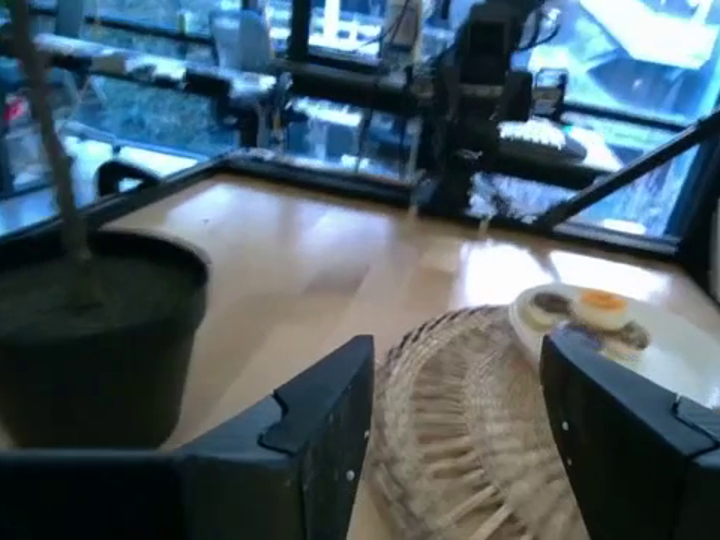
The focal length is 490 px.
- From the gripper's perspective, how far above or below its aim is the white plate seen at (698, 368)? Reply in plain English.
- In the gripper's frame, the white plate seen at (698, 368) sits relative to its pointing line, up or down, at 17.4cm down.
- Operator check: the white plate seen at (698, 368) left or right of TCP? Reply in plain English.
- To line up with the white plate seen at (698, 368), the gripper must shift right.
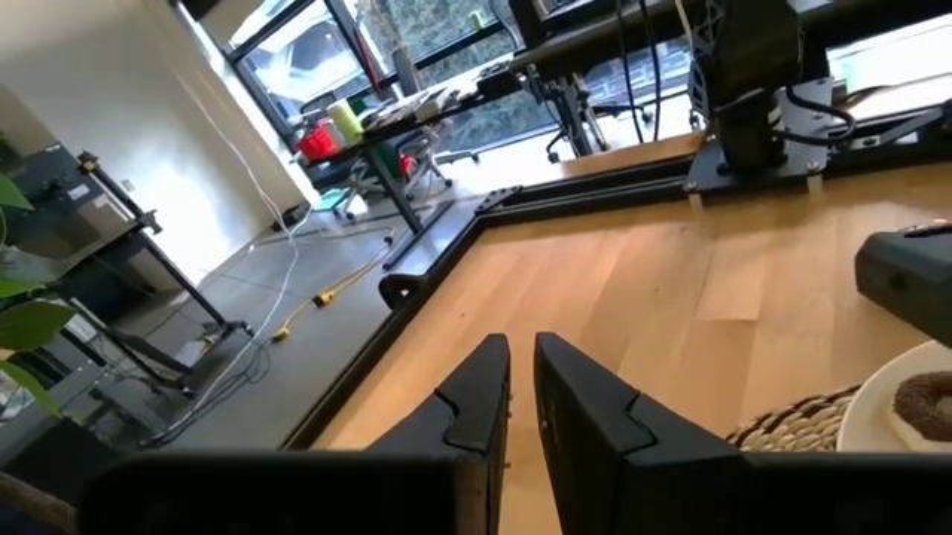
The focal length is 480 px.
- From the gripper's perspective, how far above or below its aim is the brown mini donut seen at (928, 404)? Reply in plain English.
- In the gripper's frame, the brown mini donut seen at (928, 404) sits relative to its pointing line, up or down, at 8.7cm down.
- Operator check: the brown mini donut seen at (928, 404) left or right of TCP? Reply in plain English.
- To line up with the brown mini donut seen at (928, 404), the gripper must shift right.
